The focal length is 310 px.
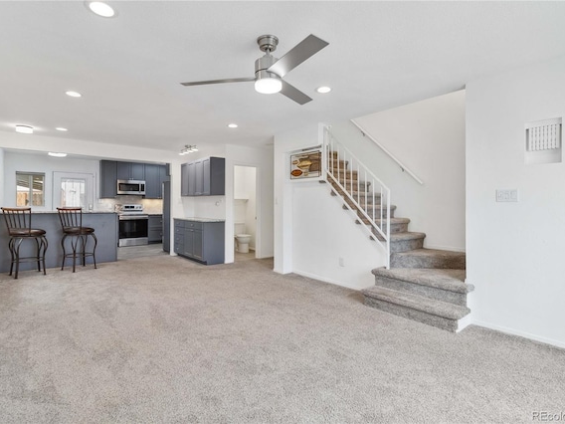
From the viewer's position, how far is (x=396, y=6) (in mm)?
1903

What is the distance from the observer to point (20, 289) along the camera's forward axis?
4065 mm

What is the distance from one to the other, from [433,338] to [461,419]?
1.06 metres

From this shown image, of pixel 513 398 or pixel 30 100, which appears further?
pixel 30 100

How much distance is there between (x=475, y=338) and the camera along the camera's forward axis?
106 inches

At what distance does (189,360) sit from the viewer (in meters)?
2.25

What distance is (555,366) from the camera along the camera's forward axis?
225 cm

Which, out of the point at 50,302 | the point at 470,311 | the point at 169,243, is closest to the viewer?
the point at 470,311

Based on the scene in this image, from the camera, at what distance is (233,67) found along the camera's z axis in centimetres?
271

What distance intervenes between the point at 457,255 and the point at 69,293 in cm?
478

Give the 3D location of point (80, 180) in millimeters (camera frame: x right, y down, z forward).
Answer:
(-5321, -823, 8132)

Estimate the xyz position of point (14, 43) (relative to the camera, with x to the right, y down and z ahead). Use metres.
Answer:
(-2.03, -1.28, 2.33)

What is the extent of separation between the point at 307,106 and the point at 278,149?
1.52 m

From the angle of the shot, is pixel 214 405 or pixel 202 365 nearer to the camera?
pixel 214 405

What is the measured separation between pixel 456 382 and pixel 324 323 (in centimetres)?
120

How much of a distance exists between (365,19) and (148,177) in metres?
8.03

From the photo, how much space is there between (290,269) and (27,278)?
4.04 metres

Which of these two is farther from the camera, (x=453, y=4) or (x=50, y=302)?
(x=50, y=302)

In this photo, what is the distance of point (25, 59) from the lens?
259cm

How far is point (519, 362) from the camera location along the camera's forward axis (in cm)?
230

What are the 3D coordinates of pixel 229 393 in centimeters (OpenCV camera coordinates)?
(-32, 109, 187)

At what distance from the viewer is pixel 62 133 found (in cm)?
530

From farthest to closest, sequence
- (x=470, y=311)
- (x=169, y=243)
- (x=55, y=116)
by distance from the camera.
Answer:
(x=169, y=243) → (x=55, y=116) → (x=470, y=311)
